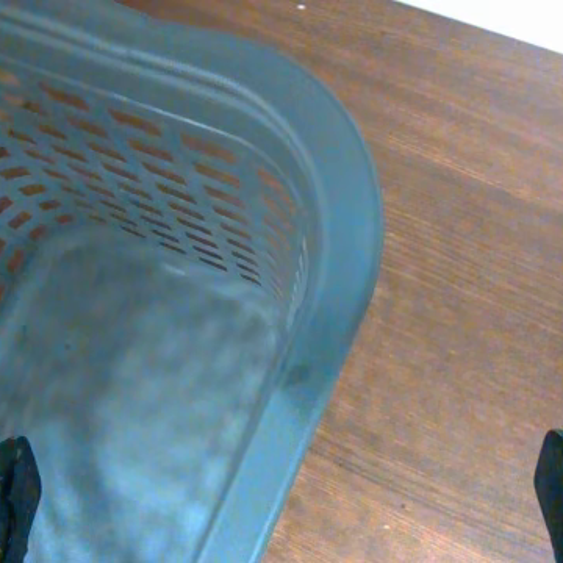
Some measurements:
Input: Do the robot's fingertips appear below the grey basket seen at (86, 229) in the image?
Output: Yes.
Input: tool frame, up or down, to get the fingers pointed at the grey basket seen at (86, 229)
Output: Down.
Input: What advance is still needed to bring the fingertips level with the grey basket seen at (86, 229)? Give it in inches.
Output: Roughly 13.1 inches.
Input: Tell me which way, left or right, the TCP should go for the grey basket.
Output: Left.
